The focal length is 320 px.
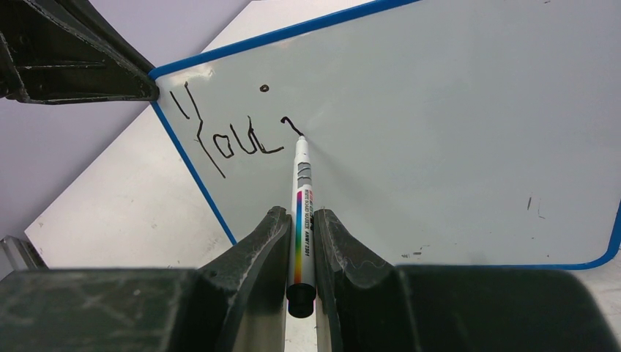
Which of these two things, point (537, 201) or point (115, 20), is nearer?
point (537, 201)

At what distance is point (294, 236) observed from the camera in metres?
0.12

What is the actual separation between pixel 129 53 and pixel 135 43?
52.0cm

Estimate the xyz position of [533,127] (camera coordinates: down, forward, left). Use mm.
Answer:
(-28, 184, -132)

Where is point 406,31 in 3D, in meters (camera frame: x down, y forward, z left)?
(-0.077, 0.169, -0.053)

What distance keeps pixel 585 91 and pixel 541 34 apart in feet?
0.14

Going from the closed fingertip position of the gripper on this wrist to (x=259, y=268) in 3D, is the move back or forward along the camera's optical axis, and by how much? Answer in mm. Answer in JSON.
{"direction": "back", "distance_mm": 74}

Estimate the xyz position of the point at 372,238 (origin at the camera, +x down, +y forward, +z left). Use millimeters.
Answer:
(52, 261, -53)

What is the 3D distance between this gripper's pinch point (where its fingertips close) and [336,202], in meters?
0.10

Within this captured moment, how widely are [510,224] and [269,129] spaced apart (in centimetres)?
18.5

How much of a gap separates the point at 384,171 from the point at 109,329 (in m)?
0.21

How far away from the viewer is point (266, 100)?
0.21 m

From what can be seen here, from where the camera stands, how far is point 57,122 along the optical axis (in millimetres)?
580

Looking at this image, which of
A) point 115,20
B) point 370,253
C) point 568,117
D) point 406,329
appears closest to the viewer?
point 406,329

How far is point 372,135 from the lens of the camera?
0.690 ft

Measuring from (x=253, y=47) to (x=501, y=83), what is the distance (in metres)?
0.14

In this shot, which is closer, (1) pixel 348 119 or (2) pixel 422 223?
(1) pixel 348 119

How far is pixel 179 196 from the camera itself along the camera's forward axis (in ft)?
1.54

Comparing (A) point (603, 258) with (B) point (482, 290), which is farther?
(A) point (603, 258)

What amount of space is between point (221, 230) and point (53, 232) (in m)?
0.34

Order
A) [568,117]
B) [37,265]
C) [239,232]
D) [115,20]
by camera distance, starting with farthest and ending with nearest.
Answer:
[115,20] → [37,265] → [239,232] → [568,117]

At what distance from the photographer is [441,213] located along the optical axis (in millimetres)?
234

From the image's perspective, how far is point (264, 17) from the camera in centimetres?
72.9

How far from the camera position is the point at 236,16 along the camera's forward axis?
80.7 centimetres

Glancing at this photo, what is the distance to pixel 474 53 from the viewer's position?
0.17 metres

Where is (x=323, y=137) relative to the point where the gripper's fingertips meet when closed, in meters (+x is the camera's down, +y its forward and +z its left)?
(-0.044, 0.070, -0.013)

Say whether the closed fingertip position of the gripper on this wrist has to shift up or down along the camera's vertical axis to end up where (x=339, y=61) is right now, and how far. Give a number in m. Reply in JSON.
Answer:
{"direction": "up", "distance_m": 0.085}
